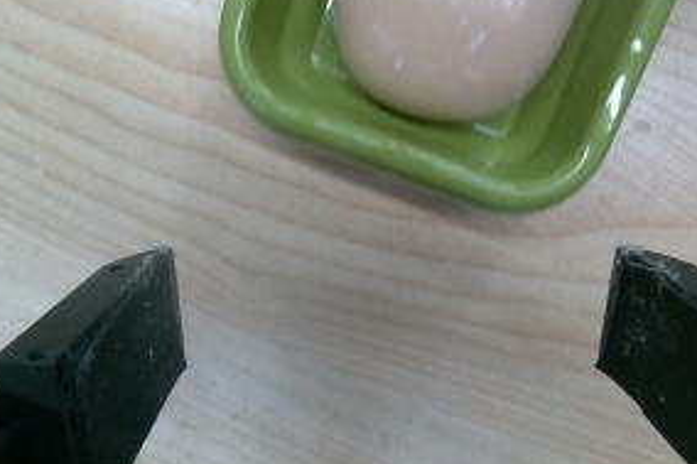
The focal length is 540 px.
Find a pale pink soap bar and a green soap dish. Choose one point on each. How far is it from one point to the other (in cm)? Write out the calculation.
Pale pink soap bar: at (445, 33), depth ≈ 11.9 cm
Green soap dish: at (528, 160), depth ≈ 13.3 cm
Difference in the image plane ≈ 3.5 cm
Depth difference = 13.3 - 11.9 = 1.4 cm
Straight-line distance = √(difference in the image plane² + depth difference²) = √(3.5² + 1.4²) = 3.8 cm
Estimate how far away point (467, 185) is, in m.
0.124
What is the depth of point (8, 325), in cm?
17.3
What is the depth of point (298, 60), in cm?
13.8
